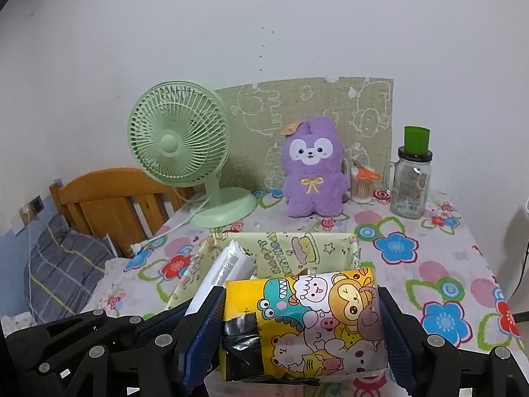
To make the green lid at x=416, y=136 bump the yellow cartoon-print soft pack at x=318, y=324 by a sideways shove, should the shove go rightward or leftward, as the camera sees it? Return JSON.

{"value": "leftward"}

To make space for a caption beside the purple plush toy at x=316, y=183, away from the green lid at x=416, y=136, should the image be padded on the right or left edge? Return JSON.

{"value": "left"}

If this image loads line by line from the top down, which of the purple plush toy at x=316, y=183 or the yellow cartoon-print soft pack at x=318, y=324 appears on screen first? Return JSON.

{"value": "the purple plush toy"}

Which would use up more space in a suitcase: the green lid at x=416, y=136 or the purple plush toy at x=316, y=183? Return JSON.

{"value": "the purple plush toy"}

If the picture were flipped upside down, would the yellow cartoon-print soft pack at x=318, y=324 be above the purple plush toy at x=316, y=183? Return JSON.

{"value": "yes"}

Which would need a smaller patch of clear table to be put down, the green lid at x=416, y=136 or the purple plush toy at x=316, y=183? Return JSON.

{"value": "the green lid"}

